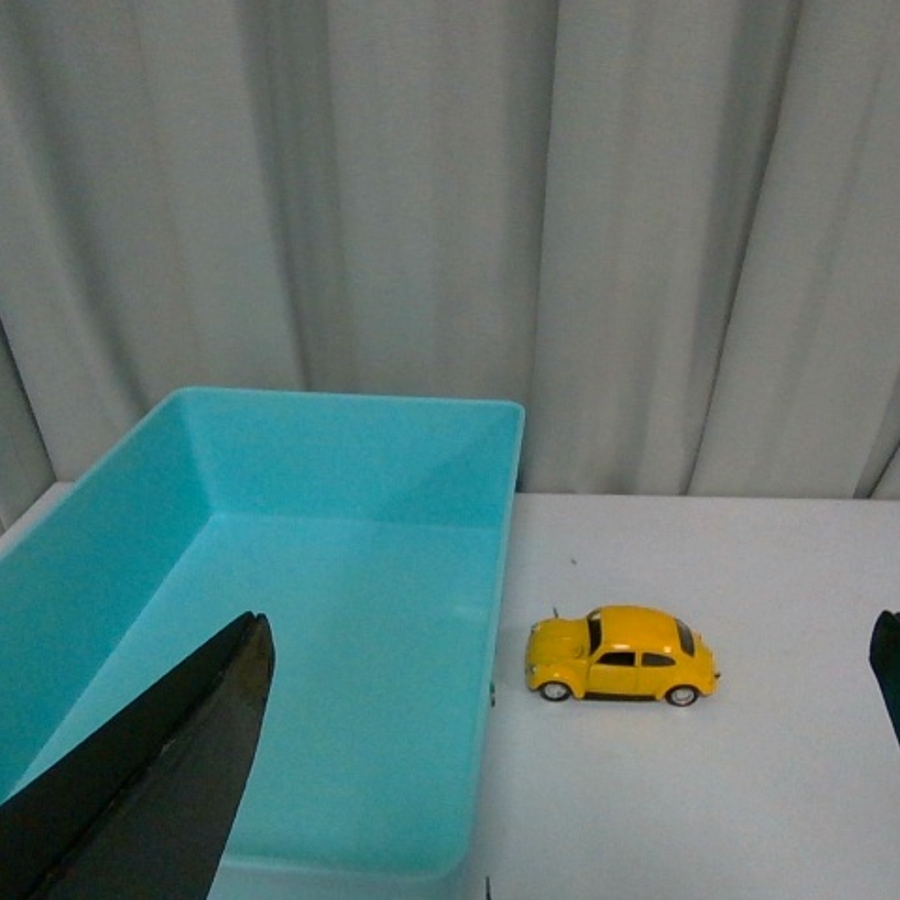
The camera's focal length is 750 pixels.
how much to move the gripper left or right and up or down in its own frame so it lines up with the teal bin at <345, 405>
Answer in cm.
10.7 cm to the left / 14.8 cm down
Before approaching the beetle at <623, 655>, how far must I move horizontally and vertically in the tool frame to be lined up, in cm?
6.0 cm to the right / 21.9 cm down
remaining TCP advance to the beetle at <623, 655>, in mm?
216 mm
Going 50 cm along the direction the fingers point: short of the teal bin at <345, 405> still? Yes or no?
No
